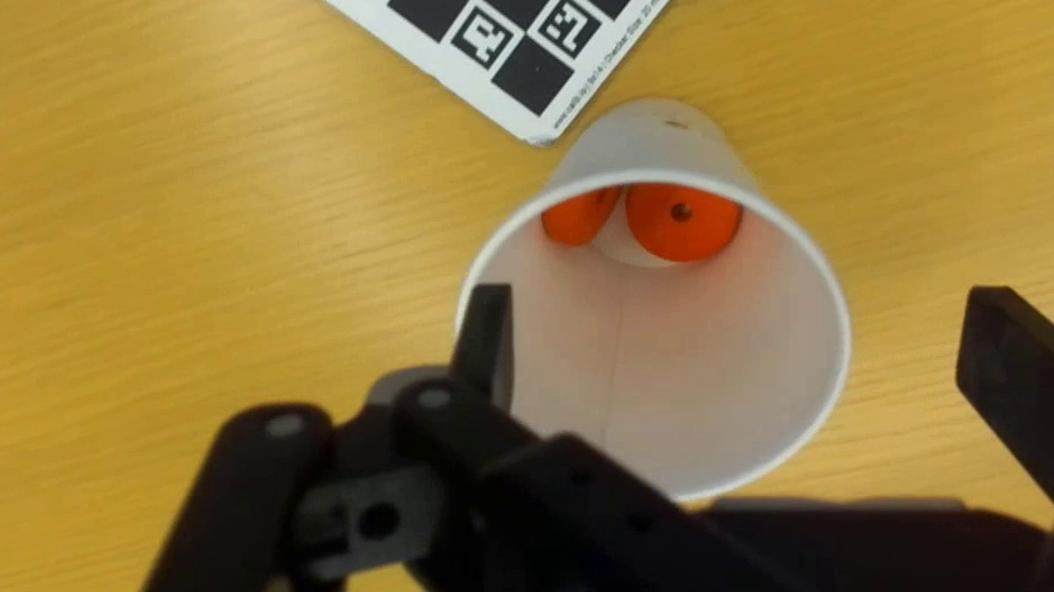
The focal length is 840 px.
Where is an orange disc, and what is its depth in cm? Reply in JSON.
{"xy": [683, 218], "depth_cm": 27.9}
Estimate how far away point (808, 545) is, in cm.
9.0
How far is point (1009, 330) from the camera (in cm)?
14.1
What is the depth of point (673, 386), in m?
0.242
